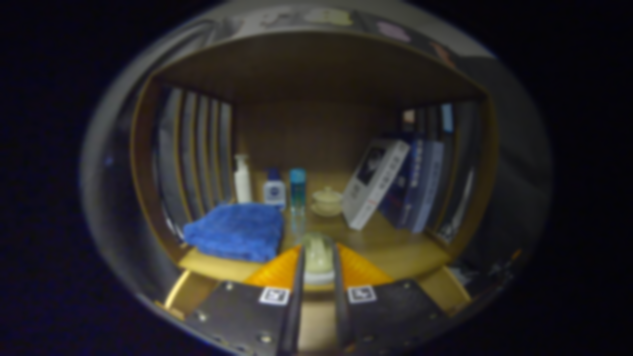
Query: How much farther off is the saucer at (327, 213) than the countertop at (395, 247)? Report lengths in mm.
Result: 129 mm.
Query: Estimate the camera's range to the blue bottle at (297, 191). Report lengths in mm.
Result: 414 mm.
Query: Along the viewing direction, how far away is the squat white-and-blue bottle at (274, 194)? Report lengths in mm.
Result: 431 mm.
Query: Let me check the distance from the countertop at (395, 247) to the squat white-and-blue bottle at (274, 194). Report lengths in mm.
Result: 340 mm.
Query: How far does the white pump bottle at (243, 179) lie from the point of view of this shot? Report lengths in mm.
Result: 408 mm.
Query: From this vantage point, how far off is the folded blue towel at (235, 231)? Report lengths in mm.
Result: 238 mm.
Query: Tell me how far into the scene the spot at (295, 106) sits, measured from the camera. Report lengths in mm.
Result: 423 mm.
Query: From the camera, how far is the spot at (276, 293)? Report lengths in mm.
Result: 56 mm.
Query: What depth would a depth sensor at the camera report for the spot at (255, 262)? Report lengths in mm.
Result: 241 mm.
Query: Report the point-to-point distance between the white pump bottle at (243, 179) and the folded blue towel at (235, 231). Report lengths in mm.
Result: 213 mm.
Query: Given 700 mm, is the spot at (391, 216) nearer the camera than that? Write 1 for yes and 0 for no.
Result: 1
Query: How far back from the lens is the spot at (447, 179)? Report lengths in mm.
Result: 267 mm.
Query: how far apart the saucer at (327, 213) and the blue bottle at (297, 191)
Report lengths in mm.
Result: 103 mm.
